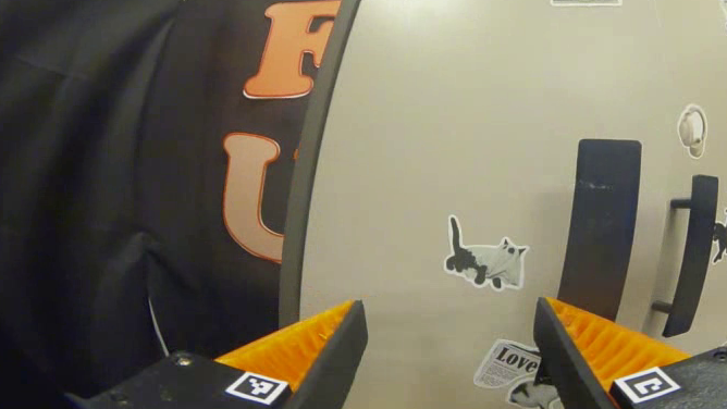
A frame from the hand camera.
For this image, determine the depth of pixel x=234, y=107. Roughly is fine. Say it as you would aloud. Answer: seven hundred fifty-seven millimetres
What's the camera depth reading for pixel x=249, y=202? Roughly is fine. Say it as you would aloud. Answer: seven hundred sixty-six millimetres
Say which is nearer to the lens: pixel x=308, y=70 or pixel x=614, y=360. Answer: pixel x=614, y=360
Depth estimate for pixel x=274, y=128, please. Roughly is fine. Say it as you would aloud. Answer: seven hundred fifty millimetres
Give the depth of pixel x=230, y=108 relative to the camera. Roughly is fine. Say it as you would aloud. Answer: seven hundred fifty-eight millimetres
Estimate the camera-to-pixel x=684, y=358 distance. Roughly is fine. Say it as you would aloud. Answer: sixty-seven millimetres
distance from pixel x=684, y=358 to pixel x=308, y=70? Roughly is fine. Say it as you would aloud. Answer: eight hundred nineteen millimetres
